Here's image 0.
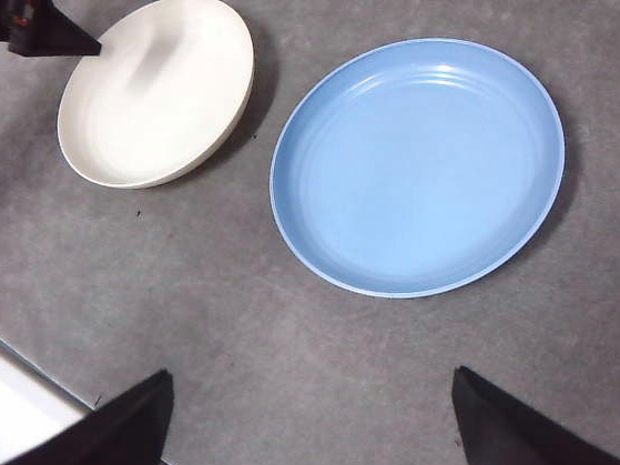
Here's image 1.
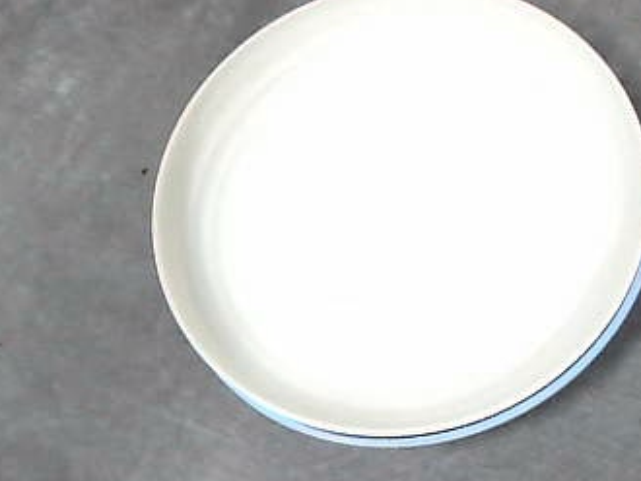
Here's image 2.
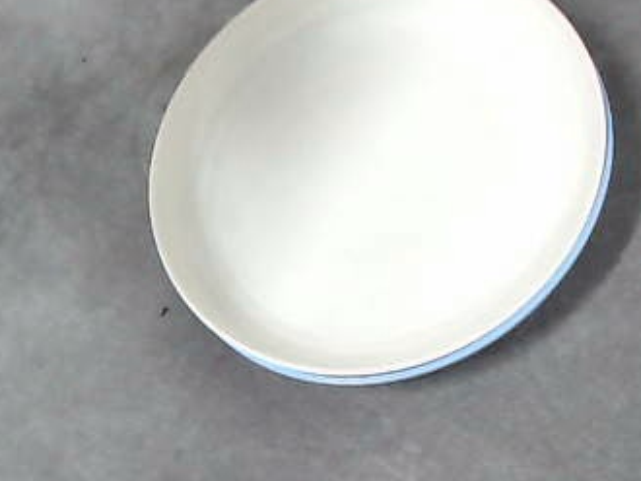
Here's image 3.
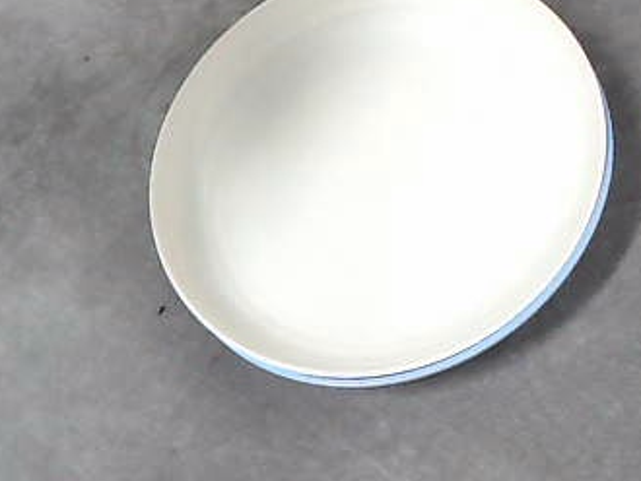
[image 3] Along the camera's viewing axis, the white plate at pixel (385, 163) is 407 millimetres out.
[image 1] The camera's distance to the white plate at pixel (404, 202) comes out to 391 millimetres.
